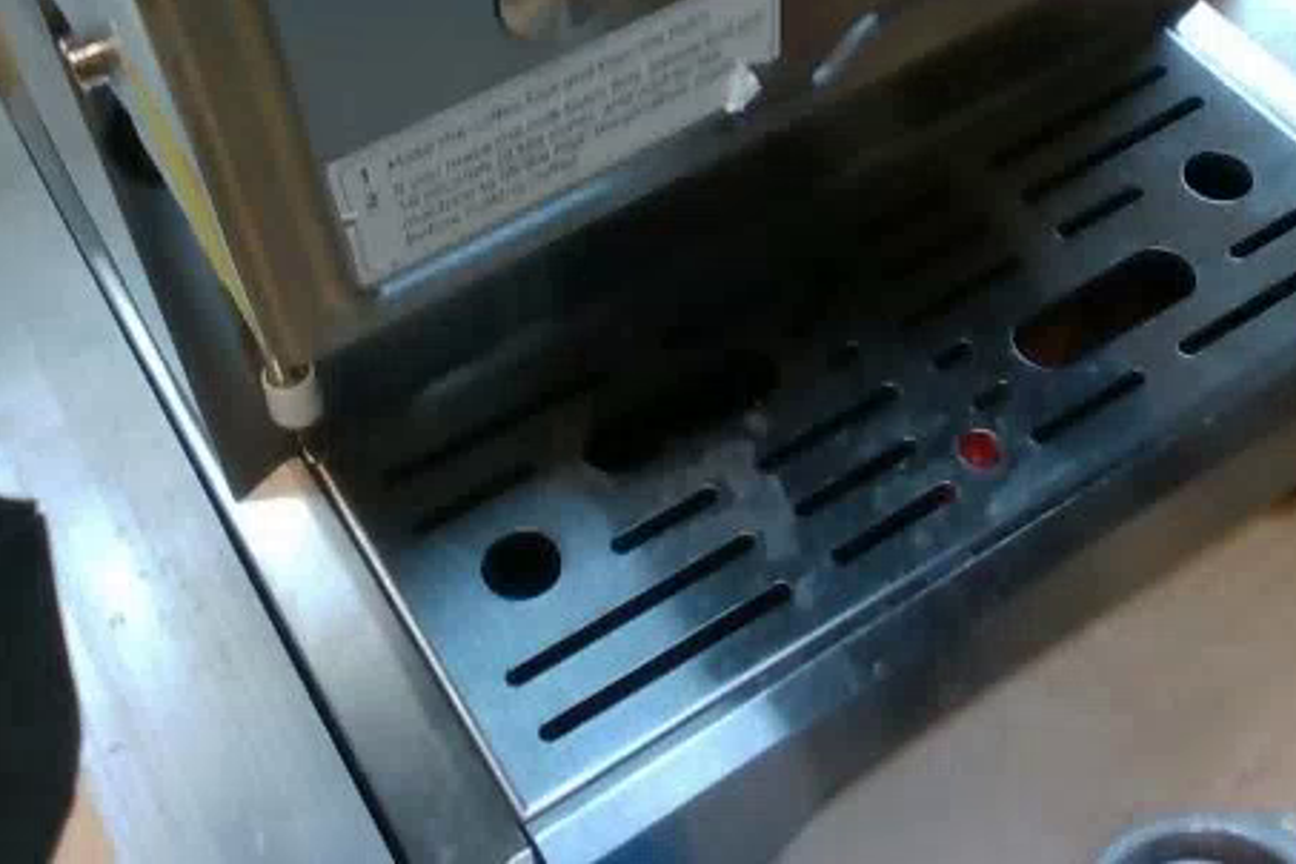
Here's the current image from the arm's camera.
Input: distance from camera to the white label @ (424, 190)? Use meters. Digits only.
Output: 0.228
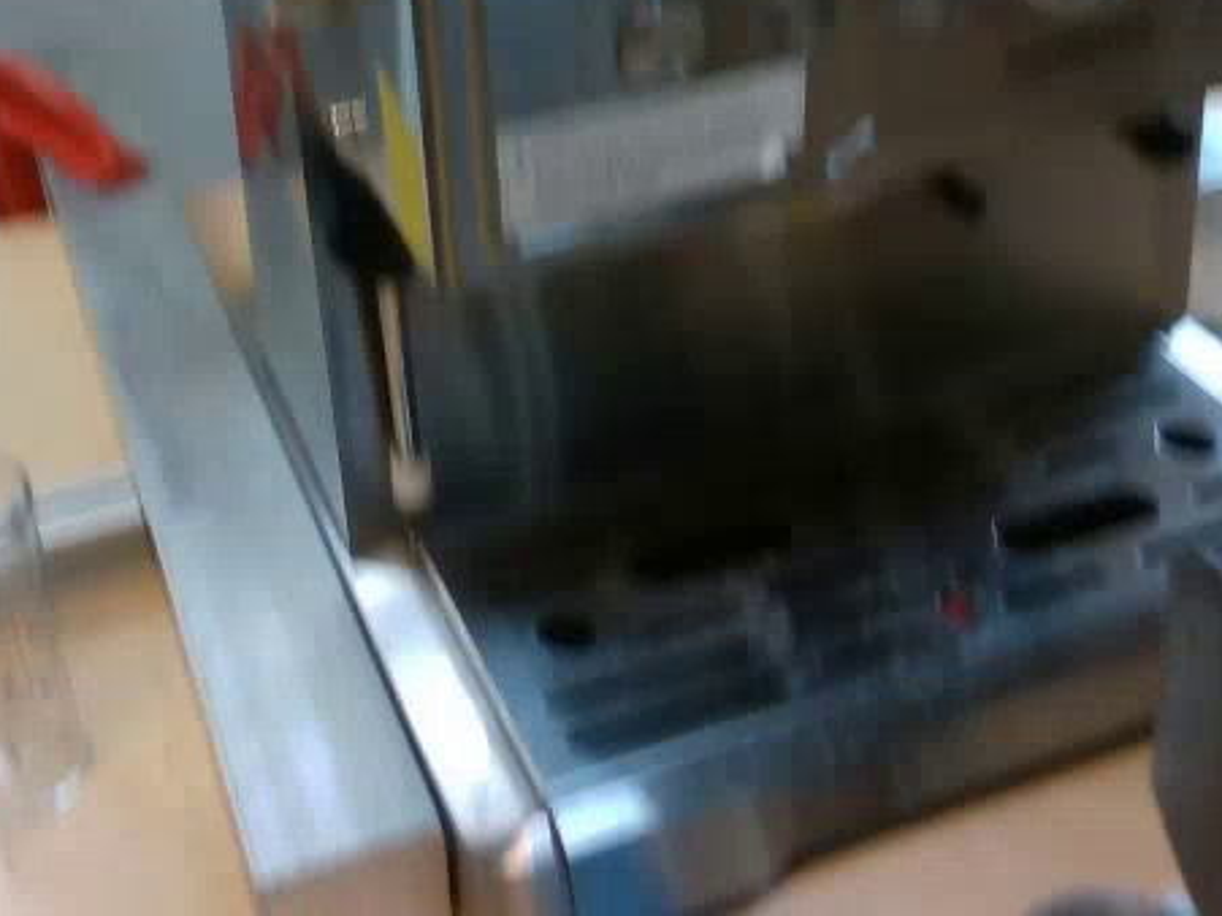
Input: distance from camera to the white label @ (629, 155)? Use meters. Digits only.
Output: 0.340
